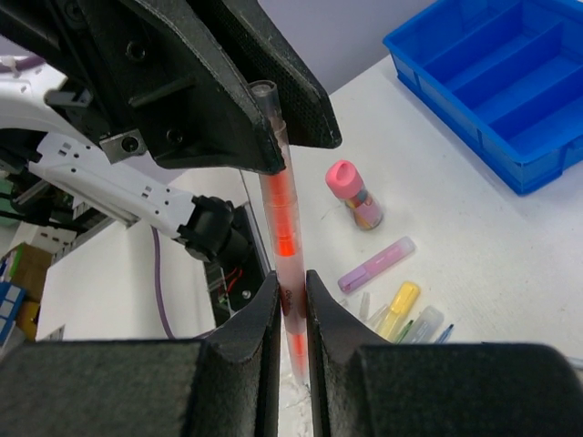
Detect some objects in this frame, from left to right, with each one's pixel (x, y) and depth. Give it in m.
- blue box: [11, 295]; 2.105 m
- brown cardboard box: [29, 266]; 2.272 m
- vial with pink cap: [343, 179]; 0.446 m
- clear plastic tube: [380, 315]; 0.466 m
- blue plastic tray: [506, 76]; 0.515 m

